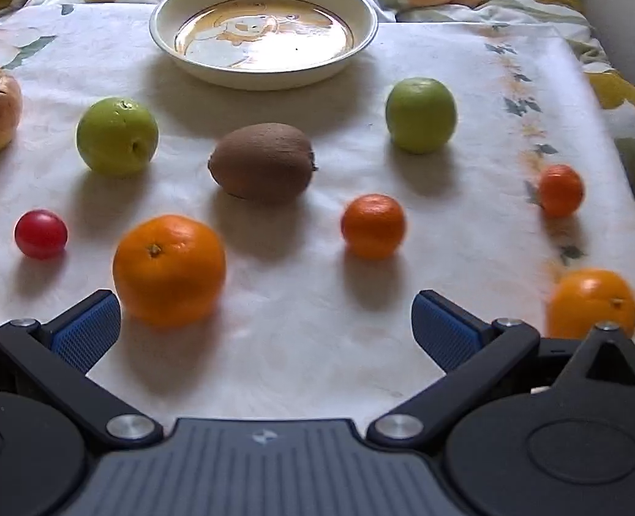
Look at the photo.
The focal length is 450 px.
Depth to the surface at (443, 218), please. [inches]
Estimated at 11.1 inches.

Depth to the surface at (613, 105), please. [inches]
Estimated at 20.4 inches.

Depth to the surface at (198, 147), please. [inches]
Estimated at 11.8 inches.

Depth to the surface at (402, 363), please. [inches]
Estimated at 9.0 inches.

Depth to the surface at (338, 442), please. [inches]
Estimated at 2.3 inches.

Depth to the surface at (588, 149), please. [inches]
Estimated at 12.7 inches.

